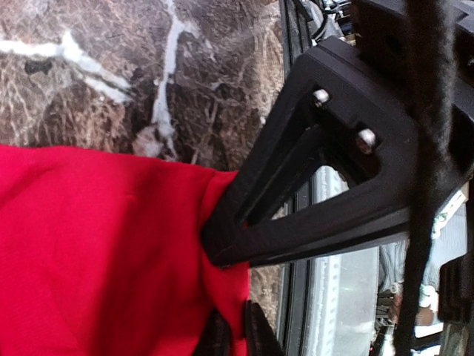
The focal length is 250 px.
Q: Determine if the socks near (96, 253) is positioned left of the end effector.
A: Yes.
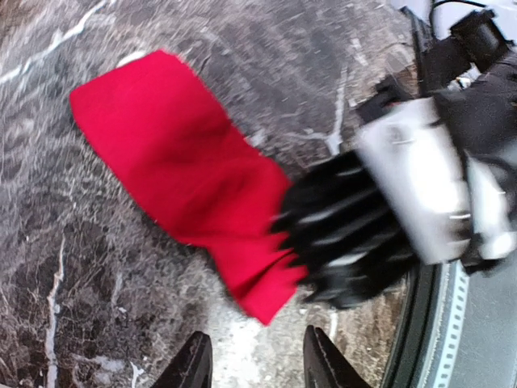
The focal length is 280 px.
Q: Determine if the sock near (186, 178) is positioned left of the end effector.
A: Yes.
